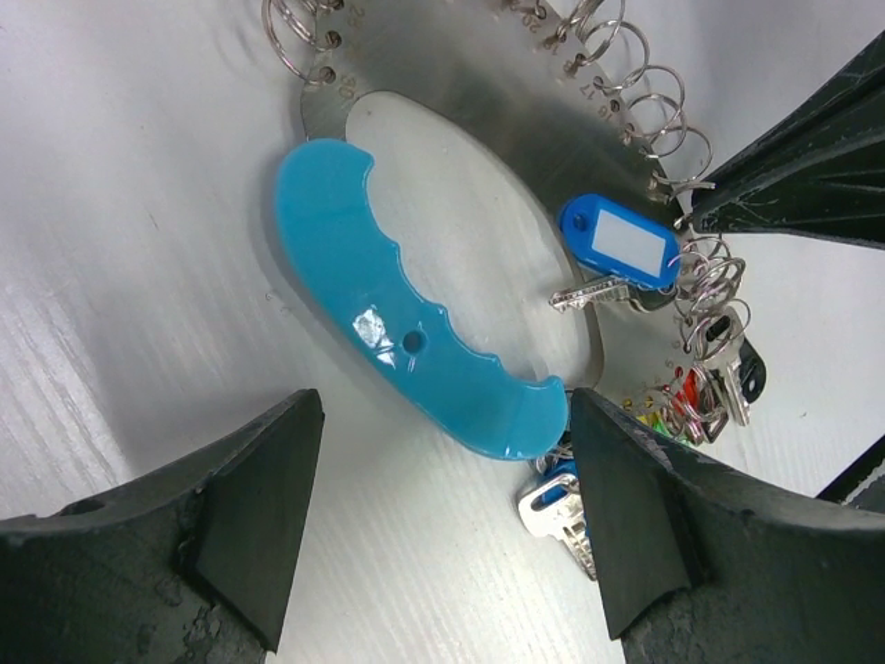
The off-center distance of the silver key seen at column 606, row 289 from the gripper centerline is 0.05 metres to the right.
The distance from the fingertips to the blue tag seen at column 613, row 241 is 0.08 metres.
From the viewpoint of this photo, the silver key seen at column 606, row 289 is 0.18 metres away.
